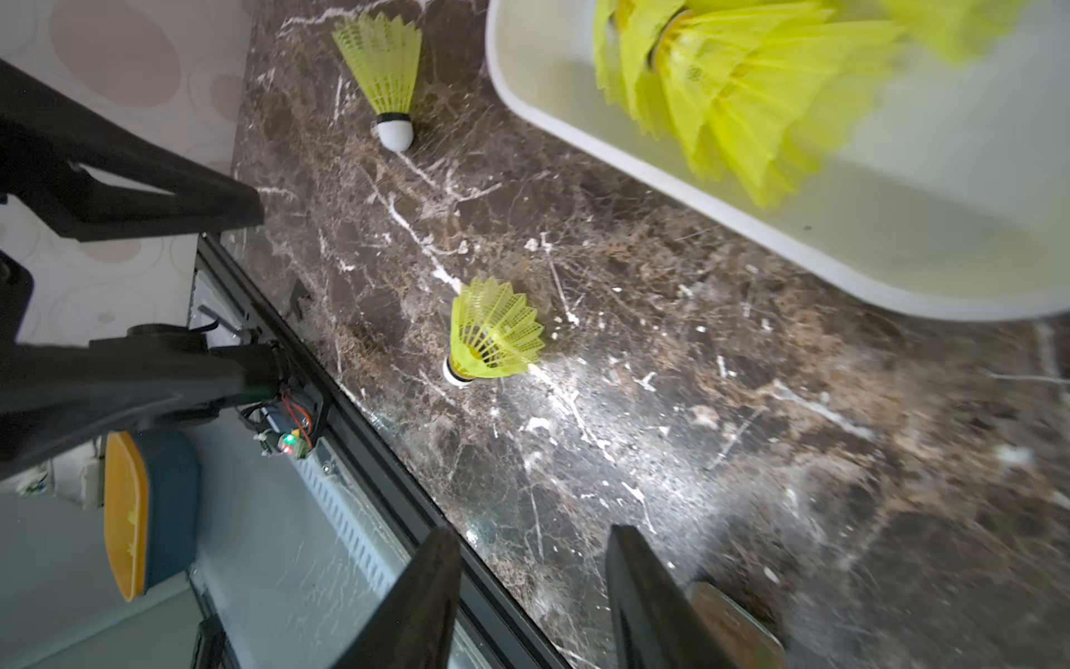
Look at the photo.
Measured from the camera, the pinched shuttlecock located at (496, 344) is 24.8 cm away.
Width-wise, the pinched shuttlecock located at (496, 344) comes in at 6.2 cm.
